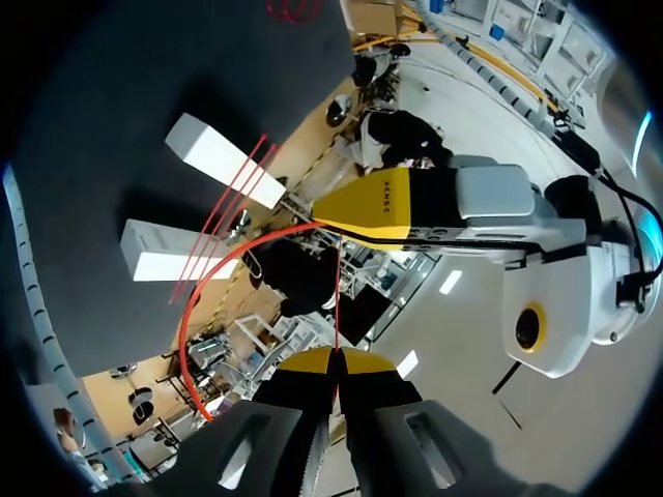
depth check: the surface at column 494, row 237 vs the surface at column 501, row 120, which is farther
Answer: surface at column 501, row 120
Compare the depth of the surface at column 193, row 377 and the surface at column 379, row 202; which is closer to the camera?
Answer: surface at column 379, row 202
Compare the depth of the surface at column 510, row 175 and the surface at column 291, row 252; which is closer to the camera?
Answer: surface at column 510, row 175
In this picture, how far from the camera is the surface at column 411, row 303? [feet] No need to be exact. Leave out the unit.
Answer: 18
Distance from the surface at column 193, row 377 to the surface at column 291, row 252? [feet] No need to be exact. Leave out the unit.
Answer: 7
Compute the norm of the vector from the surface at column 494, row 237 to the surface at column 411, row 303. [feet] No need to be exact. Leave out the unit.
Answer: 19
